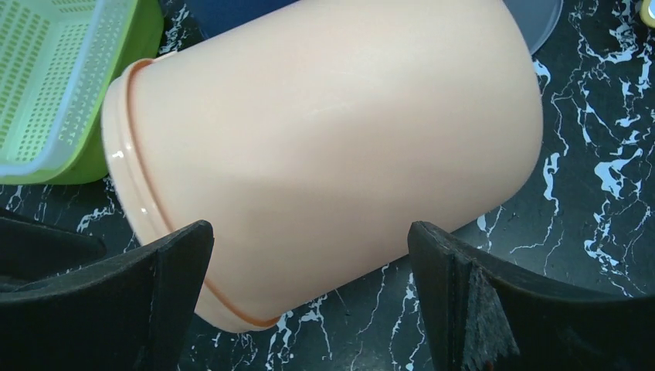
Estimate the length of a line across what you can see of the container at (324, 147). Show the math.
Physical size ≈ 24.8 cm
Opposite edges: (130, 221), (535, 71)
Size in the image = √((535 - 130)² + (221 - 71)²) = 432 px
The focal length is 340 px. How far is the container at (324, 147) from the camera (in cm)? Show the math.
Depth = focal length · physical size / size in the image = 340 · 24.8 / 432 = 19.5 cm
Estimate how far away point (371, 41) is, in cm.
18.4
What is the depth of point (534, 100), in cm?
20.1
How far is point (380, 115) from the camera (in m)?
0.18
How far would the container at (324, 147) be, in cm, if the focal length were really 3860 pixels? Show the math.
Depth = focal length · physical size / size in the image = 3860 · 24.8 / 432 = 221.6 cm
